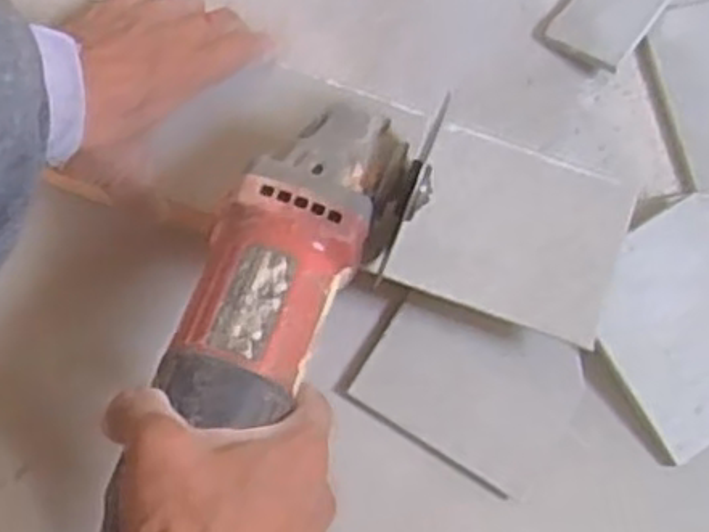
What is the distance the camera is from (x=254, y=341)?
0.421 meters

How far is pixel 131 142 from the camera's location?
0.500 meters

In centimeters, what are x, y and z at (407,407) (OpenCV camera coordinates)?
(3.0, 8.0, 56.5)

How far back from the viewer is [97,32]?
49.5 centimetres

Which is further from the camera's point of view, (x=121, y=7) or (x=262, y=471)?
(x=121, y=7)

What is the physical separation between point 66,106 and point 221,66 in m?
0.090

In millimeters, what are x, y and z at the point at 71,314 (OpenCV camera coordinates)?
(-162, 28, 569)

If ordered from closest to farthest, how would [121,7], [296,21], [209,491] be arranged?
[209,491] → [121,7] → [296,21]

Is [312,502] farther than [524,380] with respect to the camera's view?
No

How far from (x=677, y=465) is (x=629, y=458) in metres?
0.026

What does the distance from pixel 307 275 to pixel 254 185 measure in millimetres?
48

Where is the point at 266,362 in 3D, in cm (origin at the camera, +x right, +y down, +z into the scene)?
(-3.7, 4.0, 42.0)

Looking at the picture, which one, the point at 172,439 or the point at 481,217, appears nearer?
the point at 172,439

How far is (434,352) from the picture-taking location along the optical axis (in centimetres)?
57.0

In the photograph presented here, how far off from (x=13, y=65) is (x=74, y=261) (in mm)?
311

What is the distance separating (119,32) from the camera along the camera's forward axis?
0.494 metres

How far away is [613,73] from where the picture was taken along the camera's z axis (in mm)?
614

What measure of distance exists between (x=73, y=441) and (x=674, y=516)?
0.334m

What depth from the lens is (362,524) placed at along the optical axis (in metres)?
0.547

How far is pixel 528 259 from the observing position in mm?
537

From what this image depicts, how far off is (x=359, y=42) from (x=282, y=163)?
0.201 meters

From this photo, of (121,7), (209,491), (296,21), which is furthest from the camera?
(296,21)

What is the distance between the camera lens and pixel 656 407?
555 mm
